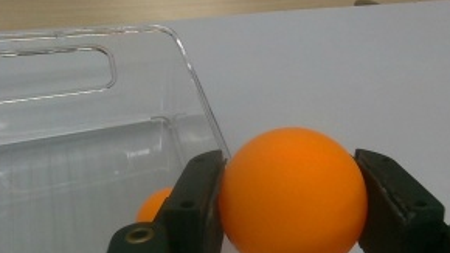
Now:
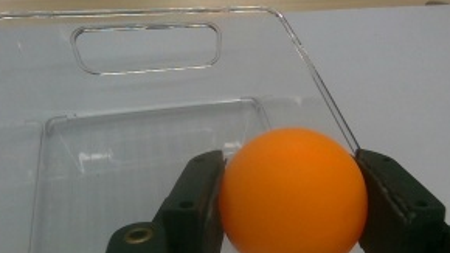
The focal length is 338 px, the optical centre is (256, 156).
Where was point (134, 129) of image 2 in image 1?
[26, 160]
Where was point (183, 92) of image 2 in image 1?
[87, 113]
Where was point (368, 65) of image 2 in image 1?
[291, 73]
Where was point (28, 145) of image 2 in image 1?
out of view
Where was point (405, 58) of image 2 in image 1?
[329, 63]
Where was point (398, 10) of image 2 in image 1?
[324, 11]
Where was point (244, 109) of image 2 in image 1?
[155, 129]
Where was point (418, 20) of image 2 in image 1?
[344, 23]
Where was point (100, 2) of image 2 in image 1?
out of view
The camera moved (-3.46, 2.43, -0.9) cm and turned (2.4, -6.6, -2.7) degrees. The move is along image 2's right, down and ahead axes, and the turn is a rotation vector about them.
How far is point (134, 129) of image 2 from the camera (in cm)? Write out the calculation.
Match in image 1: (26, 160)
Lens distortion: small
With the camera's turn undone = (26, 160) rotated by (-2.4, 6.6, 2.7) degrees = (79, 164)
Disparity in x = 79 - 134 = -55 px
Pixels from centre = 79 - 256 = -177 px
Depth = (focal length * move right - pixels from centre * move ahead) / disparity = (338 * (-3.46) - (-177) * (-0.9)) / (-55) = (-1169.48 - 159.3) / (-55) = -1328.78 / (-55) = 24.2 cm
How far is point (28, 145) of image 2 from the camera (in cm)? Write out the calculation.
Match in image 1: out of view, so can't triangulate
Depth by eye: about 21.7 cm
